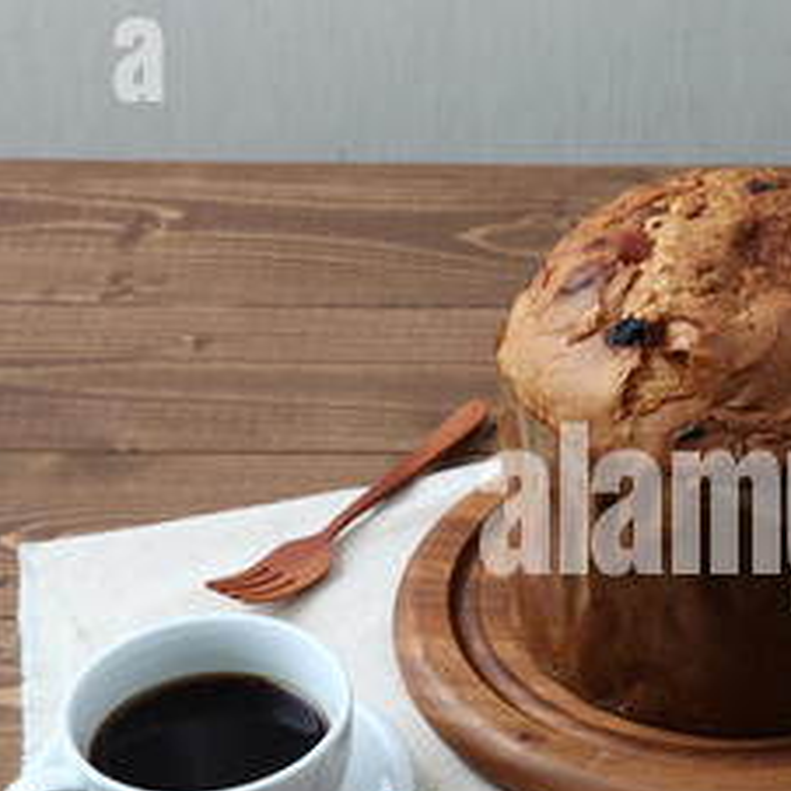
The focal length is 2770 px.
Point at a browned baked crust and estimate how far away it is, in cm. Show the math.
Location: (750, 379)
Edges: (750, 176), (750, 729)
Size in pixels = 729 − 176 = 553 px
True size ≈ 17.3 cm
Distance = focal length × true size ÷ size in pixels = 2770 × 17.3 ÷ 553 = 86.7 cm
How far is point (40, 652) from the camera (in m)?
0.945
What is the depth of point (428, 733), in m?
0.917
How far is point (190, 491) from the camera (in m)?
1.025
